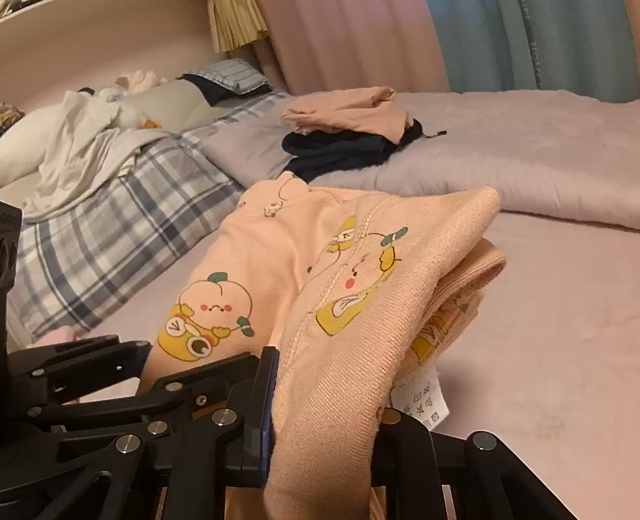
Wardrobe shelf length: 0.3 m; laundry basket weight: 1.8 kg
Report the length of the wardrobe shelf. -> 0.3 m
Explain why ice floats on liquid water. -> Ice floats because water expands as it freezes, making it less dense than liquid water.
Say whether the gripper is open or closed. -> The gripper's jaws look partly open, with peach fabric between them.
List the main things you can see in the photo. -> Gripper, patterned garment, folded clothes, pillows, duvet, bed, curtains
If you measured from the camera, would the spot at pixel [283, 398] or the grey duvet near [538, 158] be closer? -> the spot at pixel [283, 398]
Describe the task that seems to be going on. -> The gripper seems to be handling or folding clothes on a bed.
